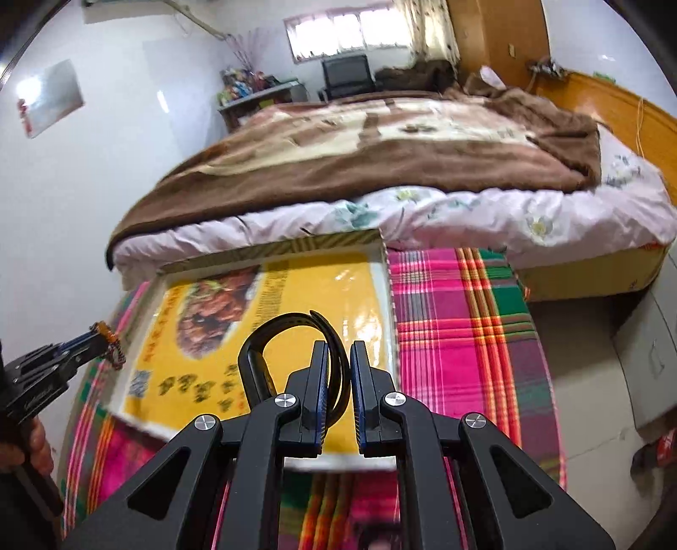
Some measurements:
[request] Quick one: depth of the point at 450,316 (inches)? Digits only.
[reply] 8.8
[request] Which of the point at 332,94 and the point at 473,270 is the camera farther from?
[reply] point at 332,94
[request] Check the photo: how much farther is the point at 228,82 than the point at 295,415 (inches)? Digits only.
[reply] 68.9
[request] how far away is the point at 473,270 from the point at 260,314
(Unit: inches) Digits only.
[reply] 9.2
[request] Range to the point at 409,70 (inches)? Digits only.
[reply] 61.8
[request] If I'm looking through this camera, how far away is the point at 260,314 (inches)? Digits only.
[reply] 10.5
